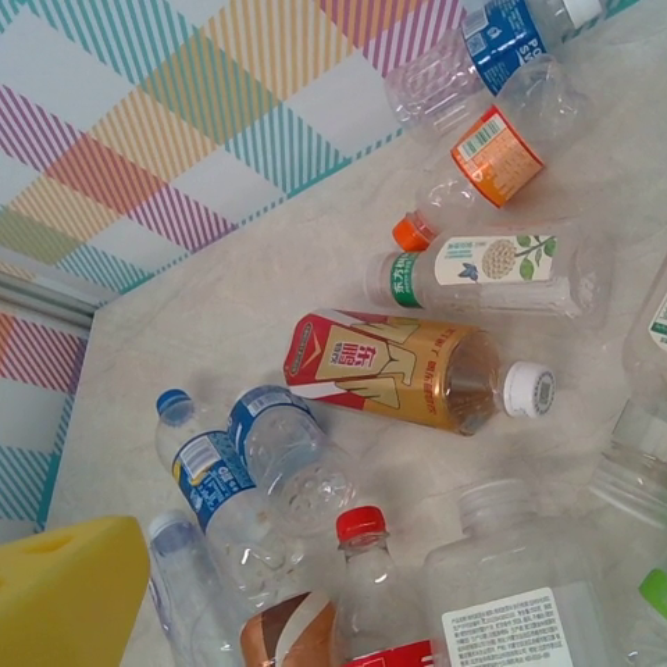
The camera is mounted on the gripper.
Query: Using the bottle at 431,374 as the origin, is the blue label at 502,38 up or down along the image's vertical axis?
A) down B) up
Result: B
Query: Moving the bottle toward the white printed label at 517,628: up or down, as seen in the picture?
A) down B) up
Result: A
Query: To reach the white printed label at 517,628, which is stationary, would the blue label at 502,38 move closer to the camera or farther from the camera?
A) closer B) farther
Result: A
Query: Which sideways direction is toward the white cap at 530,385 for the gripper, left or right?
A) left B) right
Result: B
